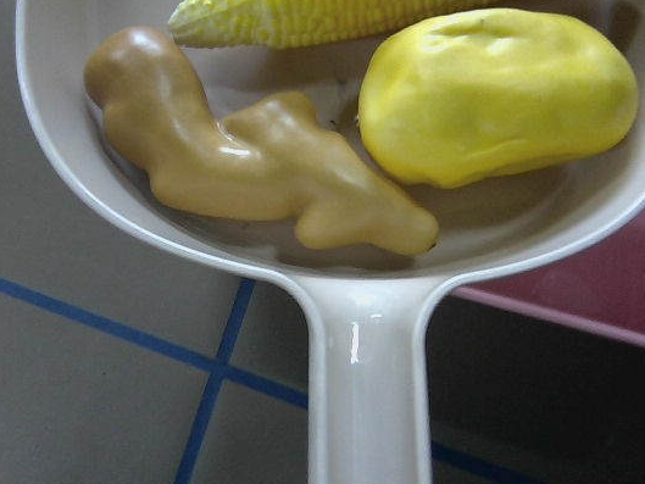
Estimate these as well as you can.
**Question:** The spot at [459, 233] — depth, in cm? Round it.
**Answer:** 20

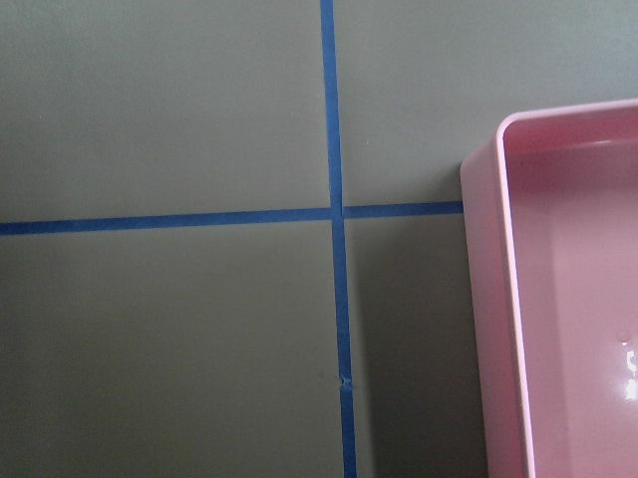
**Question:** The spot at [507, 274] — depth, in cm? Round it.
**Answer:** 27

